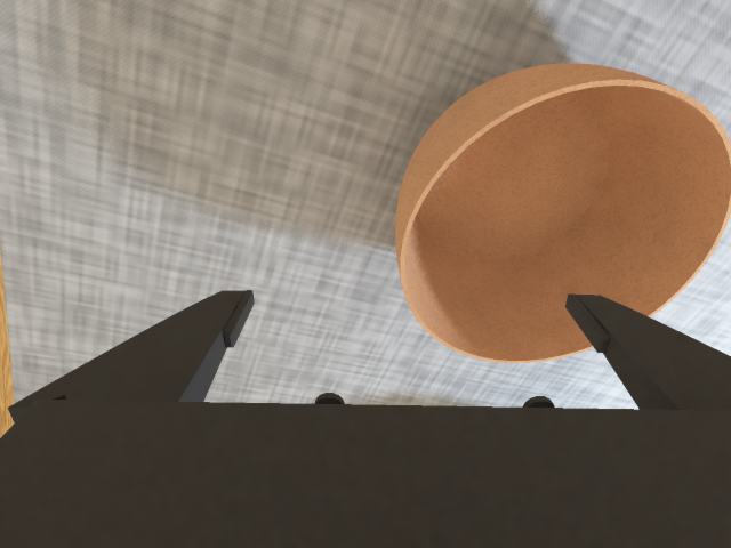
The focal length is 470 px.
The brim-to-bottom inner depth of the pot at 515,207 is 0.086 m.
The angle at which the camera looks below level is 52°.
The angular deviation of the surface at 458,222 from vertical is 90°.
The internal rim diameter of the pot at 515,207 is 0.173 m.
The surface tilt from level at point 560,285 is 74°.
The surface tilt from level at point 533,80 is 86°.
